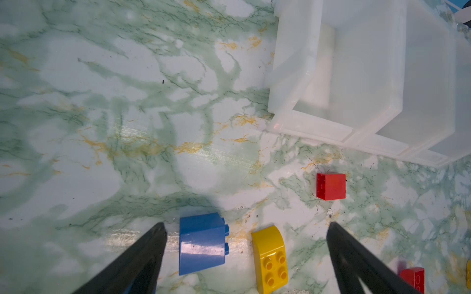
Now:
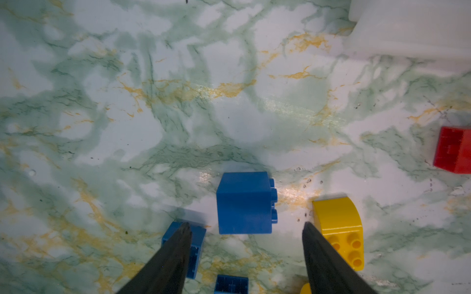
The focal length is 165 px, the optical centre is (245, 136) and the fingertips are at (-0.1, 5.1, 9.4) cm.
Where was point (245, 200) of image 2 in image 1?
[204, 237]
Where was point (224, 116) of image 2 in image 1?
[184, 168]
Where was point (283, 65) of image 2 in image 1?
[231, 133]
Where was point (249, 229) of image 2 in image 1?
[206, 264]
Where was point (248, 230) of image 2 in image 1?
[205, 265]
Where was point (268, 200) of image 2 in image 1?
[222, 235]
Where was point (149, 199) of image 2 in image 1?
[87, 261]
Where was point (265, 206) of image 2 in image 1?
[219, 241]
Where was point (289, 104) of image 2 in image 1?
[235, 159]
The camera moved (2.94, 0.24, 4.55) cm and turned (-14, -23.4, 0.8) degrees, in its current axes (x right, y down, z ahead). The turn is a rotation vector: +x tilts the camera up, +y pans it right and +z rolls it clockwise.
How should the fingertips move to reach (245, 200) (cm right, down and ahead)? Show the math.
Match in image 1: (204, 237)
Lens distortion: small
Corrected for the turn = (204, 237) rotated by (14, 23.4, -0.8) degrees = (274, 187)
Shift in x = 274 - 245 = 29 px
Pixels from centre = 274 - 245 = 29 px
Depth = (focal length * move right - pixels from centre * move ahead) / shift = (165 * 2.94 - 29 * 4.55) / 29 = (485.1 - 131.95) / 29 = 353.15 / 29 = 12.2 cm
Right of the camera ≈ 0.0 cm
Down from the camera ≈ 4.4 cm
From the fingertips = (right, down, depth) - fingertips = (0.0, 4.4, 12.2) - (-0.1, 5.1, 9.4) = (0.1, -0.7, 2.8) cm
Is that point where the fingertips would close? no
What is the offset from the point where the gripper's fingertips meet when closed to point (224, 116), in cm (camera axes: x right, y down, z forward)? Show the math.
Match in image 1: (184, 168)
Lens distortion: small
Corrected for the turn = (184, 168) rotated by (14, 23.4, -0.8) degrees = (255, 126)
Shift in x = 255 - 224 = 31 px
Pixels from centre = 255 - 245 = 10 px
Depth = (focal length * move right - pixels from centre * move ahead) / shift = (165 * 2.94 - 10 * 4.55) / 31 = (485.1 - 45.5) / 31 = 439.6 / 31 = 14.2 cm
Right of the camera = (x - centre x) * depth / focal length = (224 - 245) * 14.2 / 165 = -1.8 cm
Down from the camera = (y - centre y) * depth / focal length = (116 - 136) * 14.2 / 165 = -1.7 cm
From the fingertips = (right, down, depth) - fingertips = (-1.8, -1.7, 14.2) - (-0.1, 5.1, 9.4) = (-1.7, -6.8, 4.8) cm
Is that point where the fingertips would close? no
